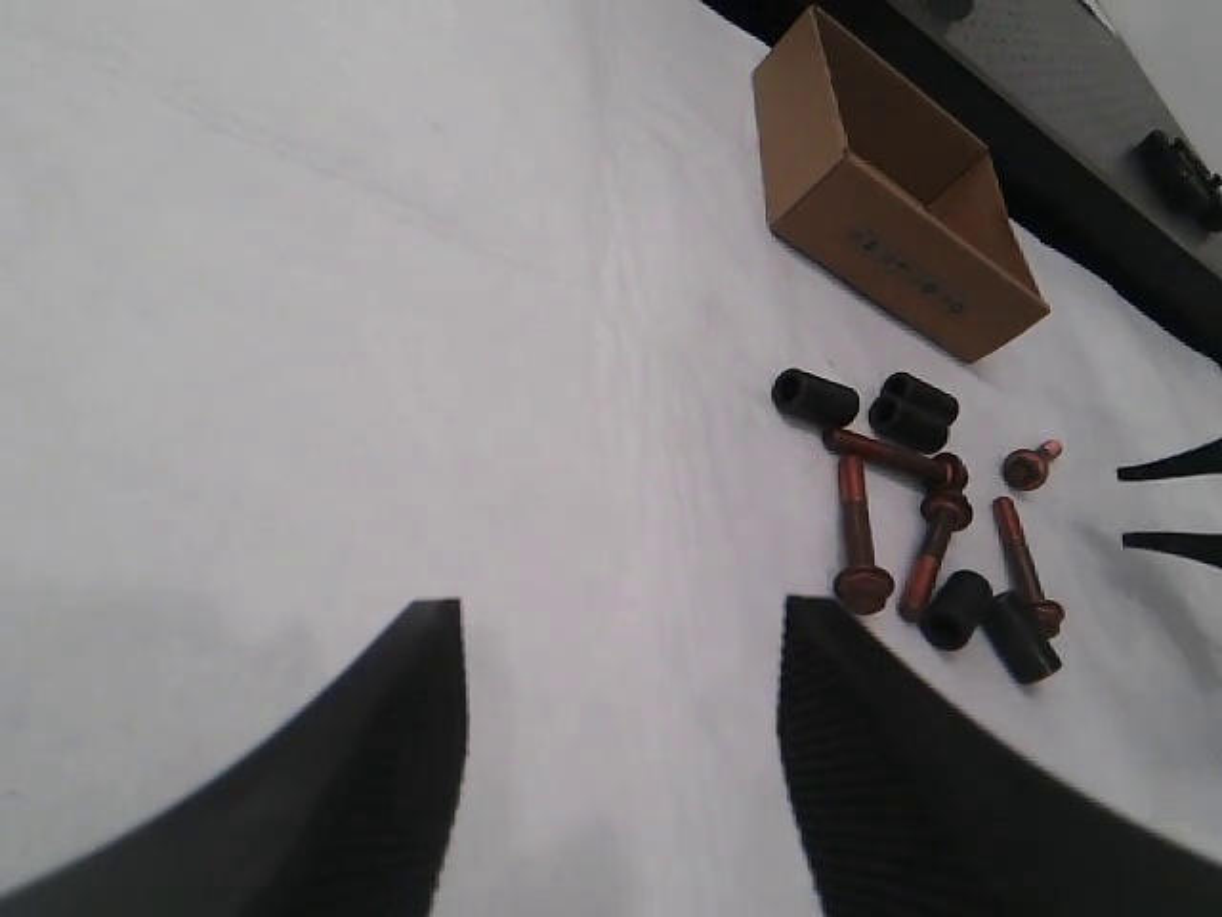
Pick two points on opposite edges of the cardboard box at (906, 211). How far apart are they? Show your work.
True size ~ 19.9 cm
Edge pixels: (754, 85), (1038, 320)
Apparent size = sqrt((1038 - 754)**2 + (320 - 85)**2) = 369 px
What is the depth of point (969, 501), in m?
0.43
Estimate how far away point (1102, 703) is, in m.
0.41
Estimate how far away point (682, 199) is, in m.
0.42
